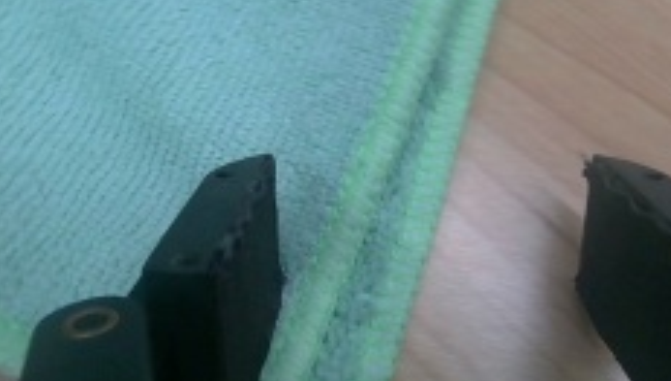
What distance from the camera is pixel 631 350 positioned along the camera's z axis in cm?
7.9

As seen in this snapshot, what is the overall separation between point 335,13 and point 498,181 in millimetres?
46

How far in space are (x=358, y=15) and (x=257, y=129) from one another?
3.7 cm

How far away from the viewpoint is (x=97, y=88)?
0.363 feet

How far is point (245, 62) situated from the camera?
0.113m

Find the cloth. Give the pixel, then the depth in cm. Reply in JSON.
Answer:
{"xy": [123, 39], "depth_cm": 11.5}

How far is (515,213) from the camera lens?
0.369 feet

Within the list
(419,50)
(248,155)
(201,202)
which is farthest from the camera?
(419,50)

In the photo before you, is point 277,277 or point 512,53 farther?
point 512,53

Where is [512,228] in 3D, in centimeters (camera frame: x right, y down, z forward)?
(3.2, 0.7, 11.2)

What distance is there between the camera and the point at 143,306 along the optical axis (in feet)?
0.224

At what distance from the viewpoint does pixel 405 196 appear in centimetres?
11.5

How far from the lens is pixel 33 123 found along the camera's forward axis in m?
0.108

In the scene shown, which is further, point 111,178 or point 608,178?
point 111,178

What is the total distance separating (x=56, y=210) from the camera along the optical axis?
0.103 metres

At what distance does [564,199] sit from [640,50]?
3.6 cm

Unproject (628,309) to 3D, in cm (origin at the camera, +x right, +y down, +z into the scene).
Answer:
(3.7, 1.5, 7.8)

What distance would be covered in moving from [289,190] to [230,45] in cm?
3.1
